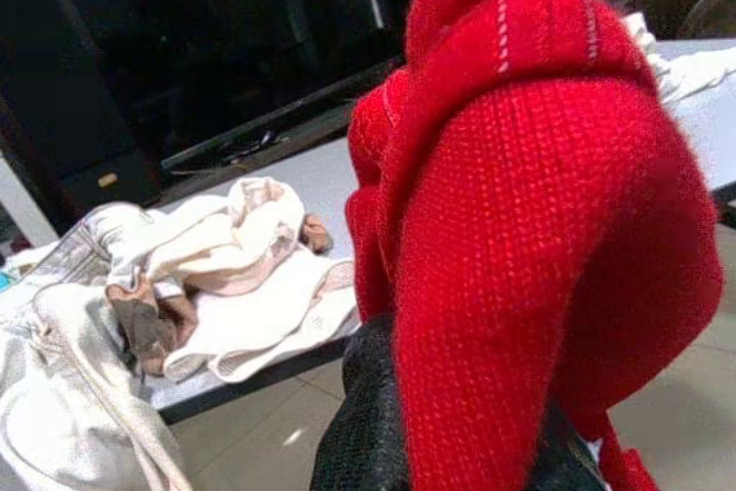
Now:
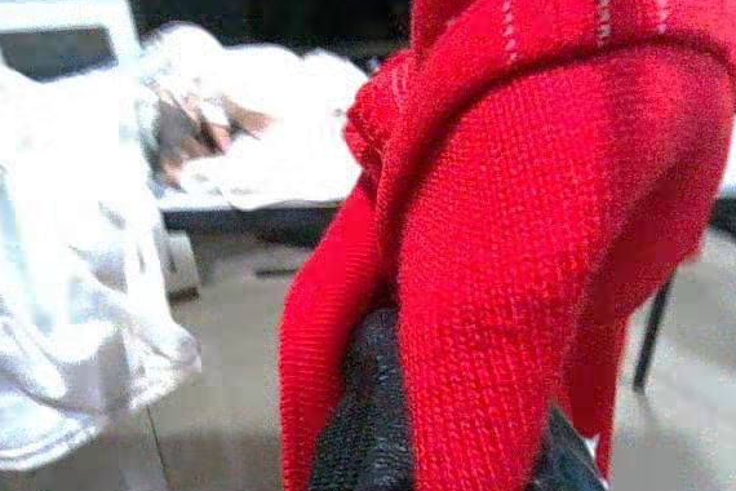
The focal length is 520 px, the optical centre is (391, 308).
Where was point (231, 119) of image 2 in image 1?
[184, 284]
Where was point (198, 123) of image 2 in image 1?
[154, 304]
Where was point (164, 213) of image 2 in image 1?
[160, 413]
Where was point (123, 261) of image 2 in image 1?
[143, 474]
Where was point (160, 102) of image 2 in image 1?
[113, 300]
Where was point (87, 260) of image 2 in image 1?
[101, 487]
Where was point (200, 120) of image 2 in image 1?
[156, 300]
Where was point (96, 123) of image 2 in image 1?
[58, 344]
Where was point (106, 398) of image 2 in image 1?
out of view
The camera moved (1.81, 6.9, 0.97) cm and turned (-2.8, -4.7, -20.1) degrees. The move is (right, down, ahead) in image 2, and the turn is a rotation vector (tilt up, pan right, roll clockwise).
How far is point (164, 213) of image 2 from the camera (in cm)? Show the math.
Same point in image 1: (160, 413)
Lens distortion: small
With the camera's turn undone = (160, 413) rotated by (2.8, 4.7, 20.1) degrees = (193, 309)
Disparity in y = 309 - 213 = 96 px
Pixels from centre = 309 - 308 = 1 px
Depth = (focal length * move down - pixels from centre * move ahead) / disparity = (520 * 6.9 - 1 * 0.97) / 96 = (3588 - 0.97) / 96 = 3587.03 / 96 = 37.4 cm
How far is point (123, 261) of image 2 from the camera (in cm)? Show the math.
Same point in image 1: (143, 474)
Lens distortion: small
With the camera's turn undone = (143, 474) rotated by (2.8, 4.7, 20.1) degrees = (160, 358)
Disparity in y = 358 - 261 = 97 px
Pixels from centre = 358 - 308 = 50 px
Depth = (focal length * move down - pixels from centre * move ahead) / disparity = (520 * 6.9 - 50 * 0.97) / 97 = (3588 - 48.5) / 97 = 3539.5 / 97 = 36.5 cm
